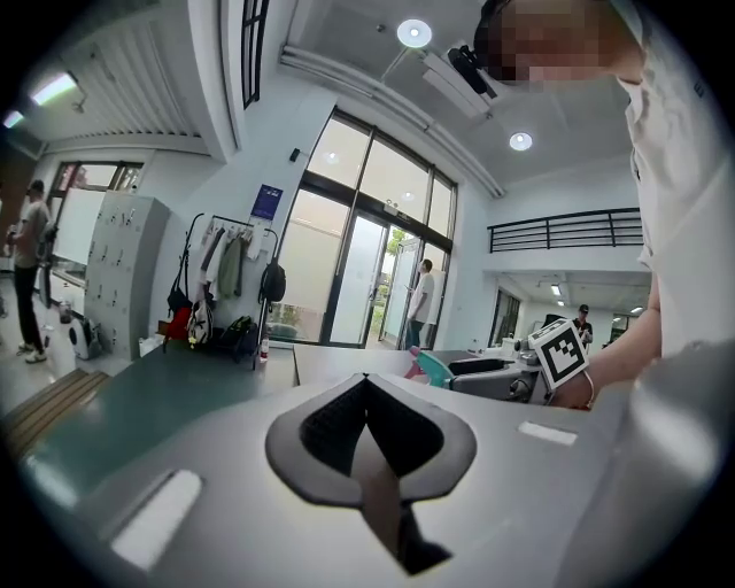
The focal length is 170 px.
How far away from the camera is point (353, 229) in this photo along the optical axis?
2.77 meters

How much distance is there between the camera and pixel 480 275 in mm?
4028

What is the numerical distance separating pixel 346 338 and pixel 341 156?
10.374 feet

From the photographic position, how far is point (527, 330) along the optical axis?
5.29 metres

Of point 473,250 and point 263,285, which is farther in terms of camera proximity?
point 473,250

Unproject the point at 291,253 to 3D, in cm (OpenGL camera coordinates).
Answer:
(-110.6, 53.1, -239.1)

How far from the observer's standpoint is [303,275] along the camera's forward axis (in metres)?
2.50

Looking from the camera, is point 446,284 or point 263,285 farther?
point 446,284

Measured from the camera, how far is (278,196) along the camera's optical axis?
6.414ft

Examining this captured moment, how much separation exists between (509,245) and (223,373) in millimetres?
5848

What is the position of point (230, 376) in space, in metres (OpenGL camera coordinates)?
(-1.295, -0.822, -1.297)

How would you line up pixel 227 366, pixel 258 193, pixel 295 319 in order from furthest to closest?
pixel 295 319 > pixel 258 193 > pixel 227 366

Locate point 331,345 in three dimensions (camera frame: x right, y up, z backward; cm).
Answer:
(-58.6, -91.4, -274.9)

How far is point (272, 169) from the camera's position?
1.87 meters

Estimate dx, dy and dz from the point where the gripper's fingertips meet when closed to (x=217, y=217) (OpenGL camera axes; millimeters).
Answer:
(-1681, 862, -1401)

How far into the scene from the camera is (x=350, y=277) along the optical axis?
2.83m

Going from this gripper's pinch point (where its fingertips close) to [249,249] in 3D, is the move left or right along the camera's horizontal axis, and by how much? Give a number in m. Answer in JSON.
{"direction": "left", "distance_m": 1.265}

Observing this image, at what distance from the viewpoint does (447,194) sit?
12.637 ft

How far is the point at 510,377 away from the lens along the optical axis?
0.18 m

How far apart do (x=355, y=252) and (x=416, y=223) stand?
1431mm

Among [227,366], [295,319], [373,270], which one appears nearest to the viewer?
[227,366]

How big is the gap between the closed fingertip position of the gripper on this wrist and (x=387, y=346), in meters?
3.69

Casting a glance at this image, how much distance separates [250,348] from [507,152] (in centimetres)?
650.7

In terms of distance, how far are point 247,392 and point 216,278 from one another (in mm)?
1086

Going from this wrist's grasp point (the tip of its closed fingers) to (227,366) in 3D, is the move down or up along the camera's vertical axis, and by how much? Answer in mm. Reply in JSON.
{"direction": "down", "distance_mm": 738}

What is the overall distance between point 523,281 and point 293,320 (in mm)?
6482

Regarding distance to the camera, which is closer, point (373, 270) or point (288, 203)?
point (288, 203)
